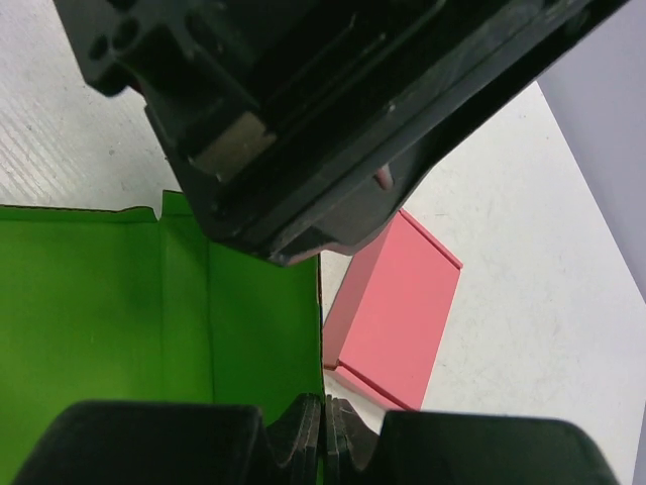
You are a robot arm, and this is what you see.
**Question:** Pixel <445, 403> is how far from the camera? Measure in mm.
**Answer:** 331 millimeters

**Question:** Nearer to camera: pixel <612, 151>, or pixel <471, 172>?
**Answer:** Pixel <471, 172>

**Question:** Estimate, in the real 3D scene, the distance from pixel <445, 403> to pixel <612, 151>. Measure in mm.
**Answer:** 446 millimeters

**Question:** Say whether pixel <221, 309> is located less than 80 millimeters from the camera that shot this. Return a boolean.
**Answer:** False

